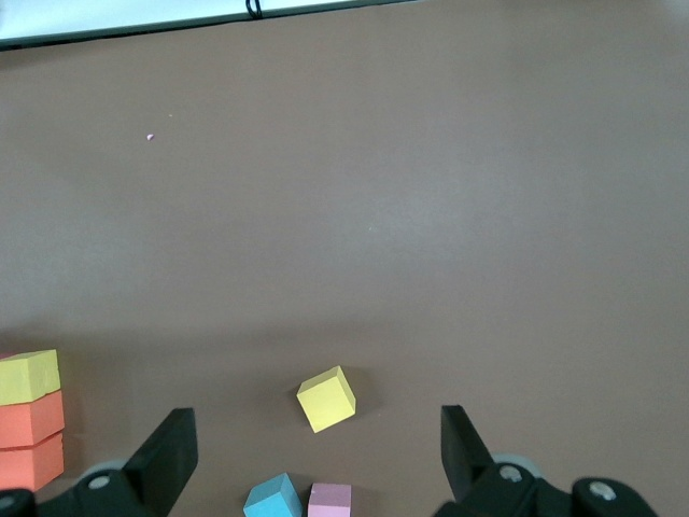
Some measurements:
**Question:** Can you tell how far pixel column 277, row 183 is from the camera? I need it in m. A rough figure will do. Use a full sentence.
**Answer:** Looking through the camera, pixel column 277, row 183 is about 0.64 metres away.

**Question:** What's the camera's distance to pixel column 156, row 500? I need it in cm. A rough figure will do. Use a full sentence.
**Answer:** The estimated depth of pixel column 156, row 500 from the camera is 12 centimetres.

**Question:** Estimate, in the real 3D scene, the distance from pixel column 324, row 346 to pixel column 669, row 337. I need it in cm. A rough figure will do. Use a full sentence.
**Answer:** The Euclidean distance from pixel column 324, row 346 to pixel column 669, row 337 measures 51 centimetres.

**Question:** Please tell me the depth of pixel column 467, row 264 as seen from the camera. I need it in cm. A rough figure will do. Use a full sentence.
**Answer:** The camera sees pixel column 467, row 264 at a depth of 62 centimetres.

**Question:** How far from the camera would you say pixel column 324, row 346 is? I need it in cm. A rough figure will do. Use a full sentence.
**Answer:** The range from the camera to pixel column 324, row 346 is 63 centimetres.

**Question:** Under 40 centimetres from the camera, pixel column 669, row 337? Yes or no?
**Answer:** No

